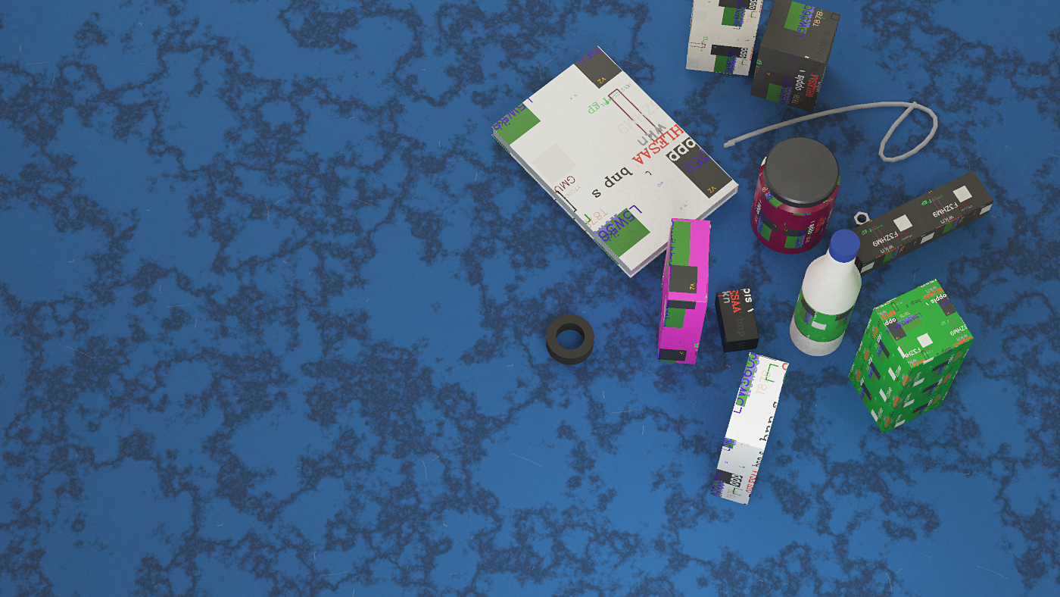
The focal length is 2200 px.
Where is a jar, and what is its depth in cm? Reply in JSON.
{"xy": [795, 195], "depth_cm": 238.5}
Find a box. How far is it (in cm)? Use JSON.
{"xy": [794, 54], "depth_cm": 247.4}
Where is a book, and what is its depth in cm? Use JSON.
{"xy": [613, 160], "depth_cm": 252.3}
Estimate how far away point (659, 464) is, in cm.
239.5
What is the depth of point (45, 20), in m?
2.615
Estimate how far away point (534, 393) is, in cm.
242.8
